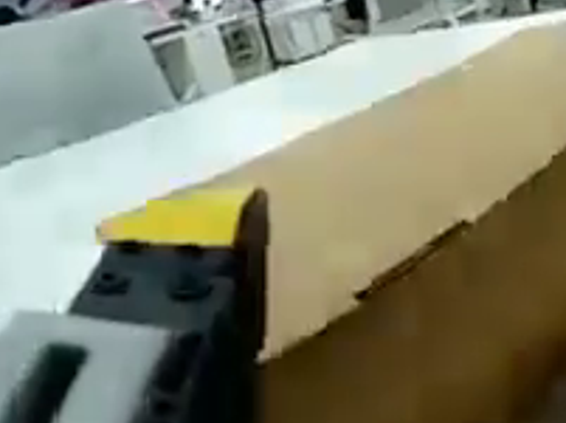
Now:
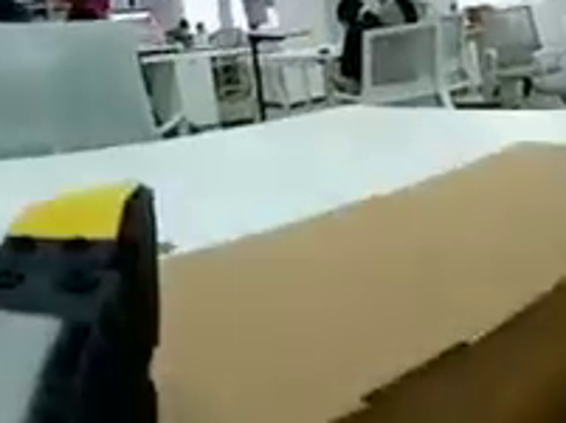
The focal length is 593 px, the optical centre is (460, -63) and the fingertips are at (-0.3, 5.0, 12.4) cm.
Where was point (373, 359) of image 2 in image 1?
[371, 257]
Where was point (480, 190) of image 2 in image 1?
[483, 76]
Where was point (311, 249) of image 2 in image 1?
[317, 157]
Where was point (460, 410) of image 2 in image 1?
[467, 308]
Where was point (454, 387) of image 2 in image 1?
[458, 277]
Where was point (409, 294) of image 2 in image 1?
[407, 184]
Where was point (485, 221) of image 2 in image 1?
[484, 102]
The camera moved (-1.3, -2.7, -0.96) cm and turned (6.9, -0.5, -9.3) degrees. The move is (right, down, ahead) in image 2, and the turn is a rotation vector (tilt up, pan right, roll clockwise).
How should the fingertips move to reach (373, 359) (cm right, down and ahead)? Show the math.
In image 1: (371, 257)
Lens distortion: noticeable, but triangulation still works here
Corrected for the turn = (371, 257) rotated by (-6.9, 0.5, 9.3) degrees = (309, 335)
Parallax in x = 309 - 373 = -64 px
Pixels from centre = 309 - 460 = -151 px
Depth = (focal length × move right - pixels from centre × move ahead) / parallax = (593 × (-1.3) - (-151) × (-0.96)) / (-64) = (-770.9 - 144.96) / (-64) = -915.86 / (-64) = 14.3 cm
Right of the camera ≈ -2.6 cm
Down from the camera ≈ 12.6 cm
Offset = (right, down, depth) - fingertips = (-2.6, 12.6, 14.3) - (-0.3, 5.0, 12.4) = (-2.3, 7.6, 1.9) cm
Would closing now pinch that exact spot? no
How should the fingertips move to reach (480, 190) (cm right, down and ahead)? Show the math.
In image 1: (483, 76)
Lens distortion: too large to triangulate
Estimated depth ≈ 31.0 cm
Right of the camera ≈ 1.1 cm
Down from the camera ≈ 14.1 cm
Offset = (right, down, depth) - fingertips = (1.1, 14.1, 31.0) - (-0.3, 5.0, 12.4) = (1.4, 9.1, 18.6) cm
Would closing now pinch that exact spot? no
